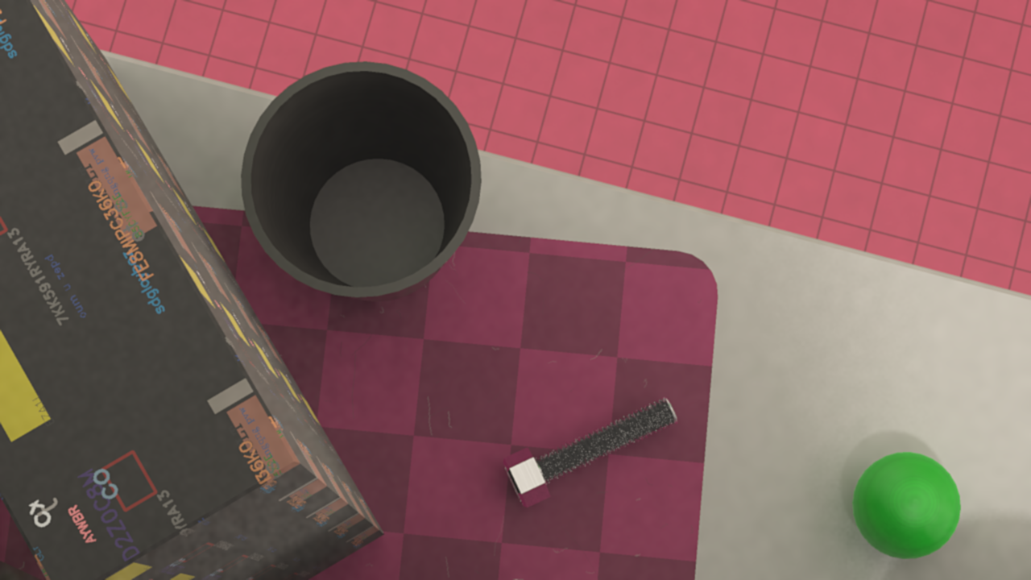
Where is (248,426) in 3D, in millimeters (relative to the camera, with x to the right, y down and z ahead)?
(-55, 28, 464)

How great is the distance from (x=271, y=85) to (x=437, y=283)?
975 millimetres

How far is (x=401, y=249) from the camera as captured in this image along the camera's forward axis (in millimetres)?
756

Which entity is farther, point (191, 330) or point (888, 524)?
point (888, 524)

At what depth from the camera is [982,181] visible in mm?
1694

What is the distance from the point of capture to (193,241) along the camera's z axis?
0.595 m

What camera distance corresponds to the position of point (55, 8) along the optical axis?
59.3 cm

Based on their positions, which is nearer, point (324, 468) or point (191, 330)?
point (191, 330)

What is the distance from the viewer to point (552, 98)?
170.6cm

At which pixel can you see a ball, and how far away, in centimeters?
[906, 505], 71.2 centimeters

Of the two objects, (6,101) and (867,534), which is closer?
(6,101)

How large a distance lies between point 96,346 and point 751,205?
49.43 inches

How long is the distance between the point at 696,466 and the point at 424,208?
126mm

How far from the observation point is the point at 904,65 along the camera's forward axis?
1.709 m

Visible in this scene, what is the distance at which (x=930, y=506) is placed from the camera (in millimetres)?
712

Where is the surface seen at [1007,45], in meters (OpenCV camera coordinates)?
(0.375, -0.186, 1.711)

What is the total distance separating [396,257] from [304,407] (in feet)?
0.274

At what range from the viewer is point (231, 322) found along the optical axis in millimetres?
533
